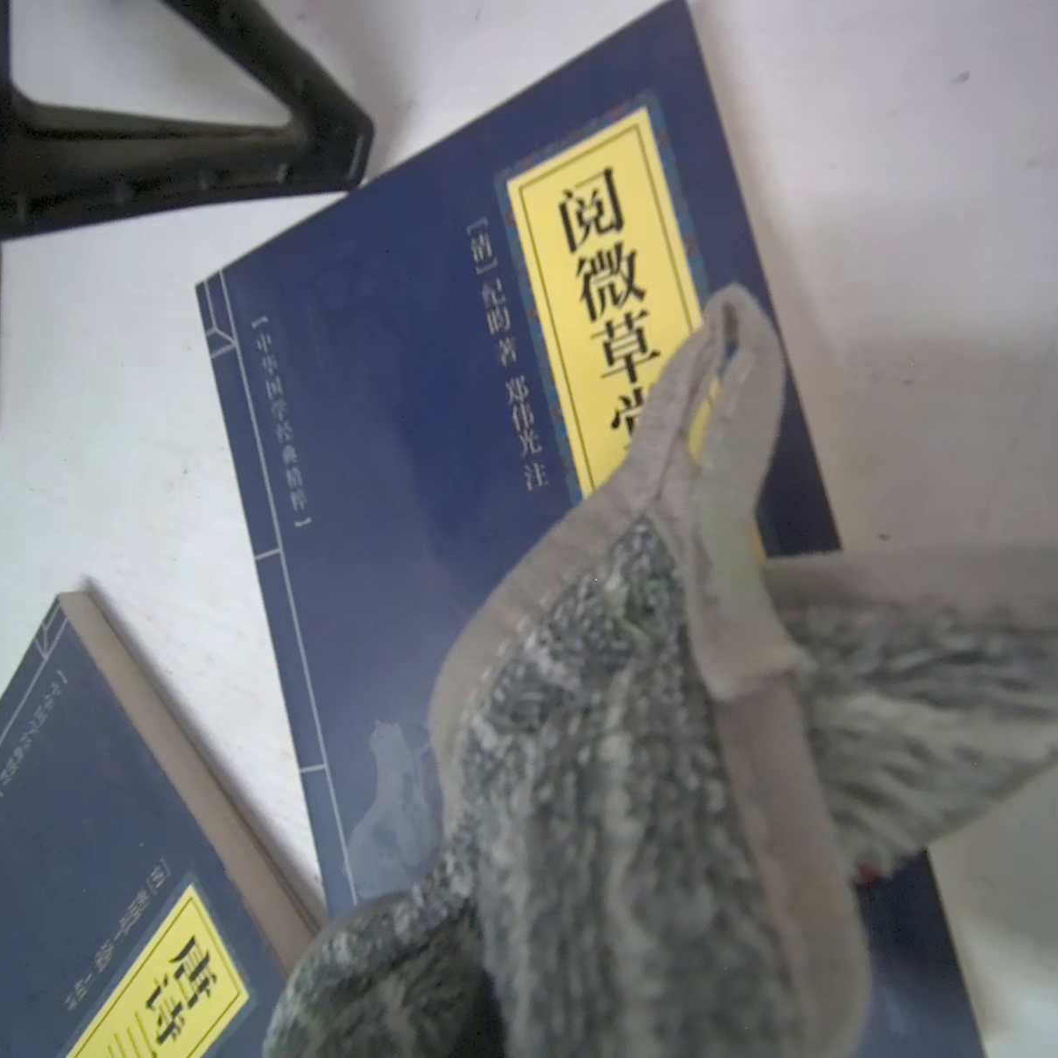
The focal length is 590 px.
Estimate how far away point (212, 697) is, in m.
0.16
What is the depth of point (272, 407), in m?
0.15
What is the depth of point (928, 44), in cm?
10.5
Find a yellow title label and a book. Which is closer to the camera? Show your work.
Yellow title label: pixel (593, 200), depth ≈ 12.3 cm
Book: pixel (100, 923), depth ≈ 16.7 cm
Depths: 12.3 < 16.7
Closer: yellow title label
